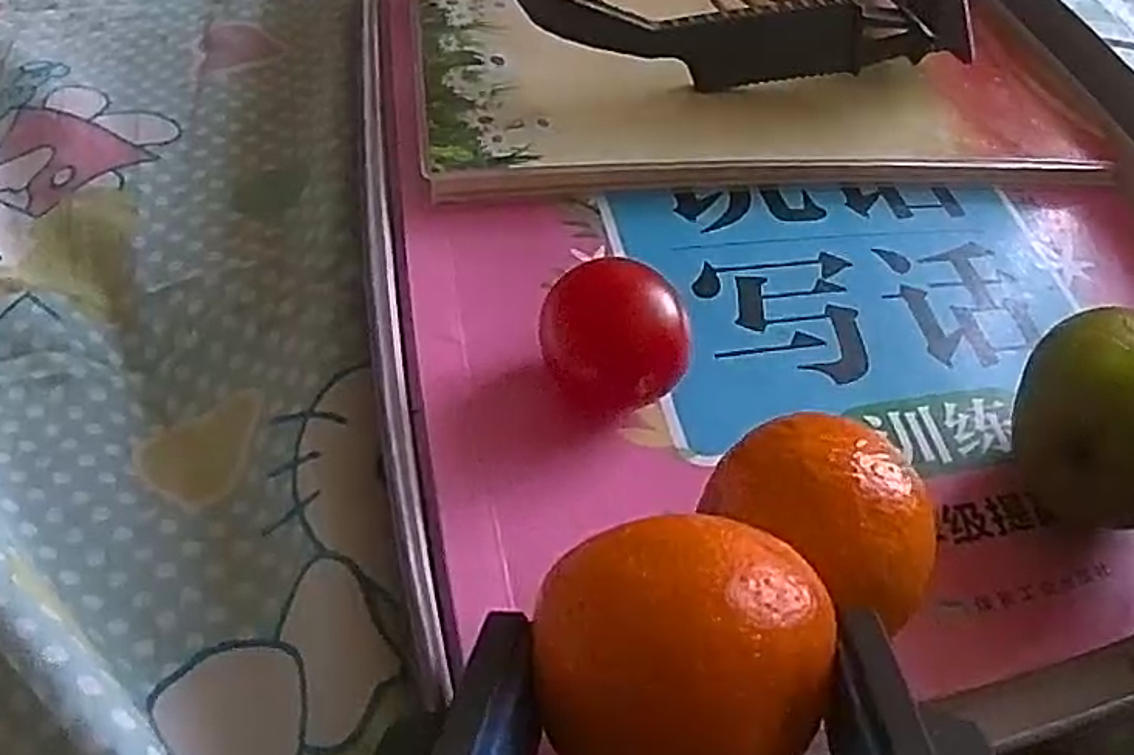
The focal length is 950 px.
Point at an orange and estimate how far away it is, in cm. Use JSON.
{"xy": [679, 639], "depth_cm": 10.0}
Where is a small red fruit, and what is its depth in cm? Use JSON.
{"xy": [610, 325], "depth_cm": 17.3}
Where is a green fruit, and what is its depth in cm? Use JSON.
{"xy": [1117, 423], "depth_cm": 16.1}
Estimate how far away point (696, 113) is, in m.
0.24
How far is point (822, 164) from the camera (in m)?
0.24
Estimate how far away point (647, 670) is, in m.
0.10
